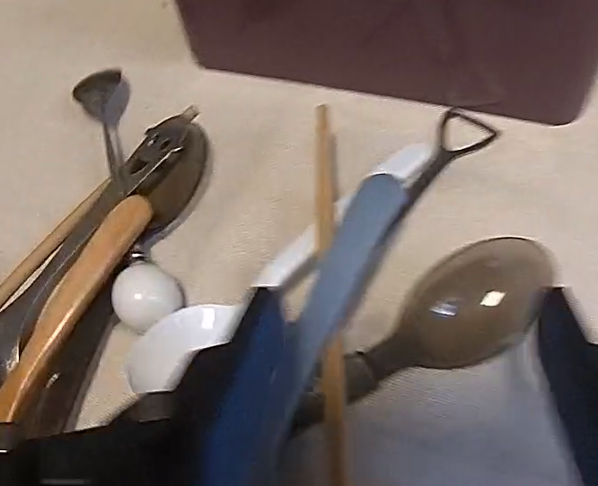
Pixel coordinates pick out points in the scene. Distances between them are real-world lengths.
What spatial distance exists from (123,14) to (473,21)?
19.6cm

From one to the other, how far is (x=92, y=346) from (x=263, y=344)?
0.271 feet

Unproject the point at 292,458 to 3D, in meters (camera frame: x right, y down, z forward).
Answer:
(-0.004, 0.060, 0.146)

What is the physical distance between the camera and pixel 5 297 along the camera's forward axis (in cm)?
18.7

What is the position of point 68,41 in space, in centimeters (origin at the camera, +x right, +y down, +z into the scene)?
(-13.0, -10.2, 26.9)

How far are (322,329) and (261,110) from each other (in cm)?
10.7

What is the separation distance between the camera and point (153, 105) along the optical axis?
9.13 inches

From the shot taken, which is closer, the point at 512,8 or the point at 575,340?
the point at 575,340

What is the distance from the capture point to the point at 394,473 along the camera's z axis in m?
0.141

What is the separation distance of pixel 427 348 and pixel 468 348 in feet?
0.038

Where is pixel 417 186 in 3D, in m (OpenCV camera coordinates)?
(0.042, -0.020, 0.192)

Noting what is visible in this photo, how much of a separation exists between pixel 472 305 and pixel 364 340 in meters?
0.034

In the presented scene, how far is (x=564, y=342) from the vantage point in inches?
3.78

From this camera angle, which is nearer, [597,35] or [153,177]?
[597,35]

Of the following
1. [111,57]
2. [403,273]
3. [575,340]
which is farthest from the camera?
[111,57]

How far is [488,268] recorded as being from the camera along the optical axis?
0.520 ft

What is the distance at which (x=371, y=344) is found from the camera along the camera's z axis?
0.534 ft

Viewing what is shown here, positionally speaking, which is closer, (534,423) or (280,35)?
(534,423)

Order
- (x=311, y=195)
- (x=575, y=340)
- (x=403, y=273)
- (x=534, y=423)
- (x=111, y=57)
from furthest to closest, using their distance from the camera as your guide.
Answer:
1. (x=111, y=57)
2. (x=311, y=195)
3. (x=403, y=273)
4. (x=534, y=423)
5. (x=575, y=340)

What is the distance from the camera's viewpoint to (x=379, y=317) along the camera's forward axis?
167 millimetres

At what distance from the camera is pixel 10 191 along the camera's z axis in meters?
0.215

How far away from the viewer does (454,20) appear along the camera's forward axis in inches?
6.82

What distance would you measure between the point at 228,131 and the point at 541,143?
12.4 cm
